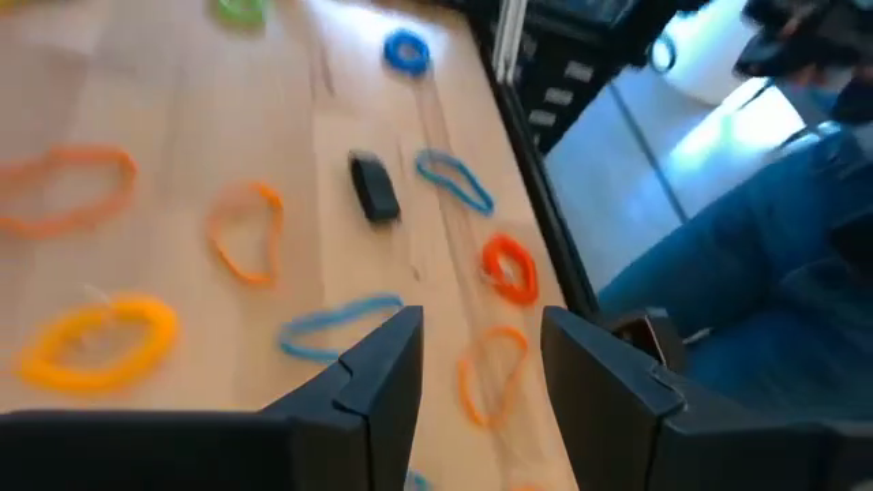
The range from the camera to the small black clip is 31.1 cm.
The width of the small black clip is 2.6 cm.
